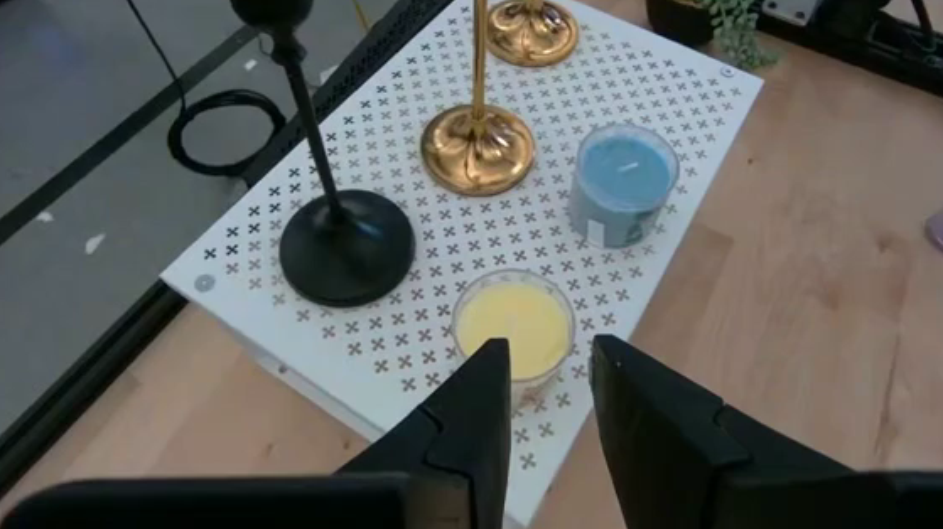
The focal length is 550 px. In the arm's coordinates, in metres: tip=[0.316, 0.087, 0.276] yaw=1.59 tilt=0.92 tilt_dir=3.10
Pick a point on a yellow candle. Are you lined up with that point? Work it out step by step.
Yellow candle: at (511, 312)
Going straight down, the gripper lands at: (480, 526)
Gap right in the picture ~ 0.003 m
Gap up in the picture ~ 0.062 m
Picture right, in the arm's axes = (cos(yaw), sin(yaw)) = (cos(1.59), sin(1.59)) = (-0.019, 1.000)
Picture up, in the arm's axes = (-sin(yaw), cos(yaw)) = (-1.000, -0.019)
Move = gap right * picture right + gap up * picture up = 0.003 * (-0.019, 1.000) + 0.062 * (-1.000, -0.019) = (-0.062, 0.002) m
Target = tip + move = (0.316, 0.087) + (-0.062, 0.002) = (0.254, 0.089) m
Distance to move = sqrt((-0.062)**2 + 0.002**2) = 0.062 m
Lined up (within 0.02 m)? 0.062 >= 0.02, so no
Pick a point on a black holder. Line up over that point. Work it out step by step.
Black holder: at (346, 238)
Going straight down, the gripper lands at: (480, 526)
Gap right in the picture ~ -0.074 m
Gap up in the picture ~ 0.106 m
Picture right, in the arm's axes = (cos(yaw), sin(yaw)) = (cos(1.59), sin(1.59)) = (-0.019, 1.000)
Picture up, in the arm's axes = (-sin(yaw), cos(yaw)) = (-1.000, -0.019)
Move = gap right * picture right + gap up * picture up = -0.074 * (-0.019, 1.000) + 0.106 * (-1.000, -0.019) = (-0.105, -0.076) m
Target = tip + move = (0.316, 0.087) + (-0.105, -0.076) = (0.211, 0.011) m
Distance to move = sqrt((-0.105)**2 + (-0.076)**2) = 0.130 m
Already lined up (within 0.02 m)? 0.130 >= 0.02, so no
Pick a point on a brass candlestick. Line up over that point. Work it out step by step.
Brass candlestick: at (478, 144)
Going straight down, the gripper lands at: (480, 526)
Gap right in the picture ~ -0.012 m
Gap up in the picture ~ 0.177 m
Picture right, in the arm's axes = (cos(yaw), sin(yaw)) = (cos(1.59), sin(1.59)) = (-0.019, 1.000)
Picture up, in the arm's axes = (-sin(yaw), cos(yaw)) = (-1.000, -0.019)
Move = gap right * picture right + gap up * picture up = -0.012 * (-0.019, 1.000) + 0.177 * (-1.000, -0.019) = (-0.177, -0.015) m
Target = tip + move = (0.316, 0.087) + (-0.177, -0.015) = (0.139, 0.072) m
Distance to move = sqrt((-0.177)**2 + (-0.015)**2) = 0.178 m
Already lined up (within 0.02 m)? 0.178 >= 0.02, so no
